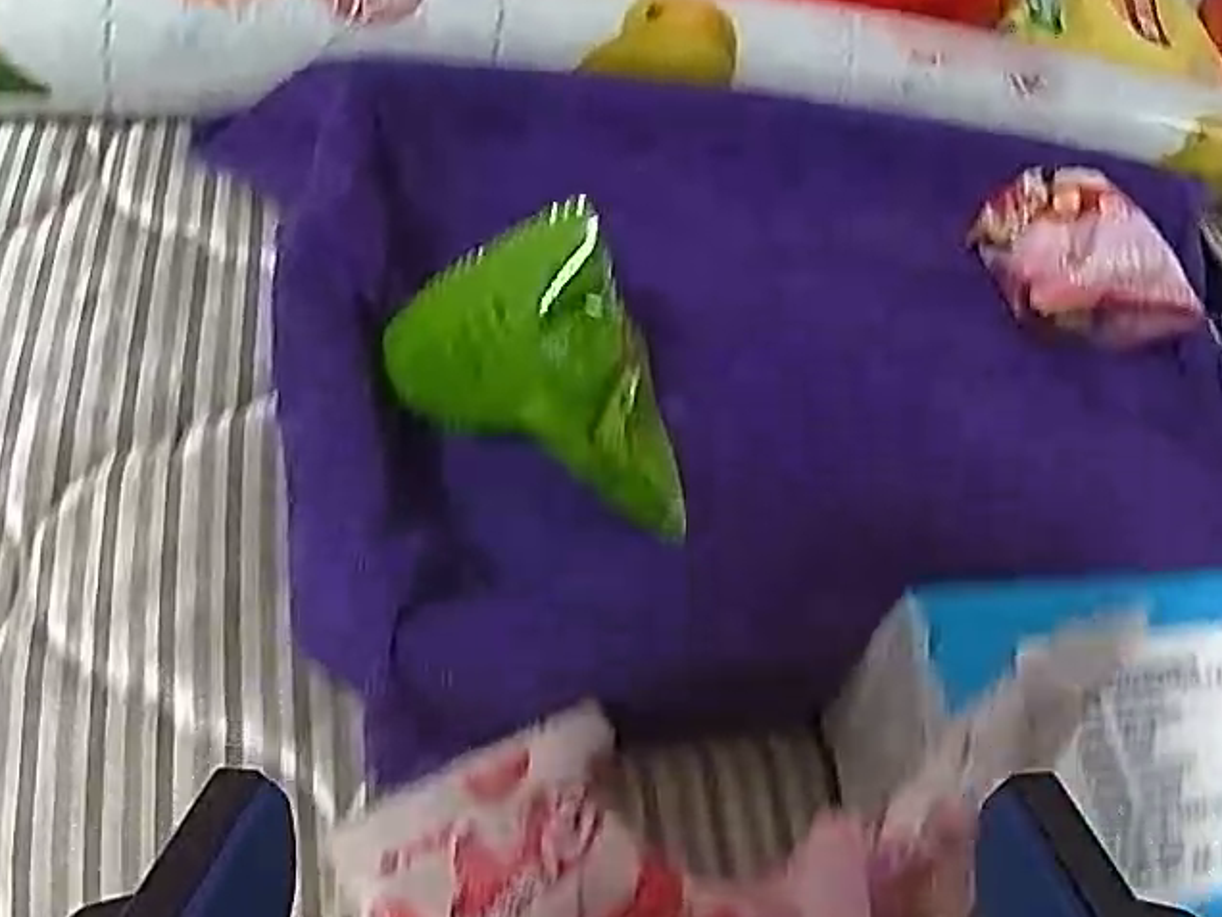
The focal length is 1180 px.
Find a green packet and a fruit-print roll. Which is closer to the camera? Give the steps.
Green packet: at (542, 362), depth: about 27.6 cm
Fruit-print roll: at (273, 16), depth: about 32.7 cm
Depths: 27.6 < 32.7
Closer: green packet
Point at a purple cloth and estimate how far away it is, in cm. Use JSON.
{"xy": [811, 381], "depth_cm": 35.4}
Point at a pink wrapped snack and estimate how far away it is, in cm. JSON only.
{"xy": [1080, 256], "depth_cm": 36.4}
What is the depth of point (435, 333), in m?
0.283
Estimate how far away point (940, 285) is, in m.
0.398
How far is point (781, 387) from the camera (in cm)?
35.0
